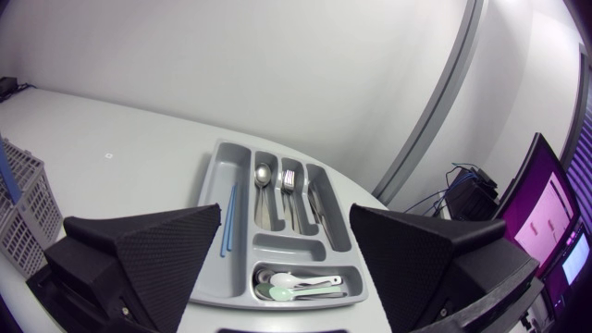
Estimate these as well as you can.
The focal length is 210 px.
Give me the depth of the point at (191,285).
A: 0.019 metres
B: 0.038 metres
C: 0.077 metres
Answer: C: 0.077 metres
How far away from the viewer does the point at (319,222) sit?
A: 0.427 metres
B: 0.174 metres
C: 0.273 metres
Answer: A: 0.427 metres
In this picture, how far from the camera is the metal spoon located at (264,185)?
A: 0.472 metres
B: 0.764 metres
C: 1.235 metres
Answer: A: 0.472 metres
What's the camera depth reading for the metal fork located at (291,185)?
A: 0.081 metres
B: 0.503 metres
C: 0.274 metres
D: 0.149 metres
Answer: B: 0.503 metres
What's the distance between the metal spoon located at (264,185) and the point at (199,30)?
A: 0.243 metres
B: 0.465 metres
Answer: B: 0.465 metres
